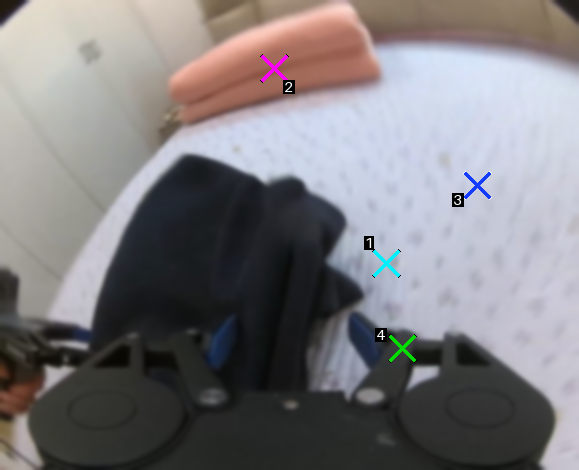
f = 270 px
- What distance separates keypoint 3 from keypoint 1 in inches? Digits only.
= 6.2
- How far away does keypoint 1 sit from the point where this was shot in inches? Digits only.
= 9.2
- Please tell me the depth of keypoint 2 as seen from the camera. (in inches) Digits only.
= 22.5
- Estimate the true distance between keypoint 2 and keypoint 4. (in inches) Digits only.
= 27.9
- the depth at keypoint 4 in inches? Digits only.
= 3.1
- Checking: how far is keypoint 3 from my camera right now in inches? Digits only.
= 10.0
